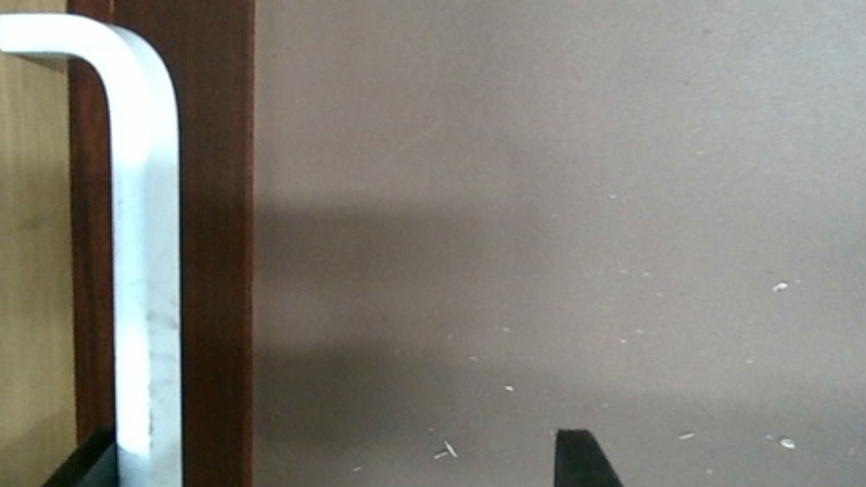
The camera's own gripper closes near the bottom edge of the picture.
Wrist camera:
(1) To point the jaws dead-on at the white U-shaped bar handle seen at (141, 103), how much should they move horizontally and vertically in the end effector's frame?
A: left 36 mm, down 82 mm B: right 36 mm, down 82 mm C: left 36 mm, up 82 mm D: right 36 mm, up 82 mm
Solution: C: left 36 mm, up 82 mm
